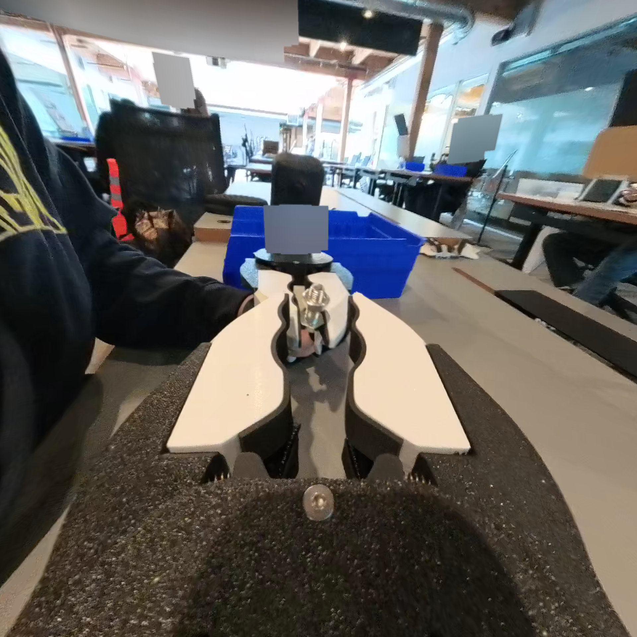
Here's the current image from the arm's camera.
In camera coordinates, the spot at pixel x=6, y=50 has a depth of 405 cm.
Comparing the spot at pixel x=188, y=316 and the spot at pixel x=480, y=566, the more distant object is the spot at pixel x=188, y=316.
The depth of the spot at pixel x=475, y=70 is 469 cm.
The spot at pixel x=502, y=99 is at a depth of 442 cm.
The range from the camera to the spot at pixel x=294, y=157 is 22 cm.
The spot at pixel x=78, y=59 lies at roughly 462 cm from the camera.
